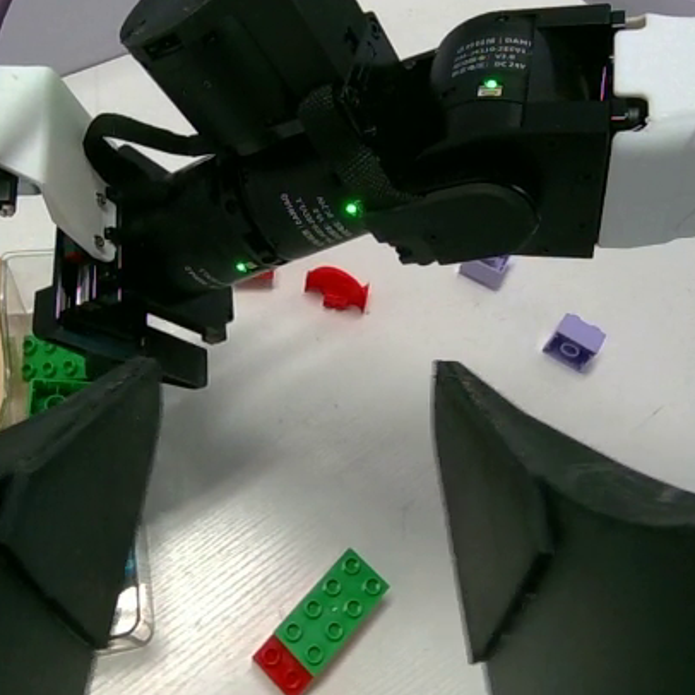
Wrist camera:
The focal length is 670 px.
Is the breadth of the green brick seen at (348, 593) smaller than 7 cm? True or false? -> true
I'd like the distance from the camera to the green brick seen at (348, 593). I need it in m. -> 0.378 m
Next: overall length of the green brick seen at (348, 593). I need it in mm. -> 63 mm
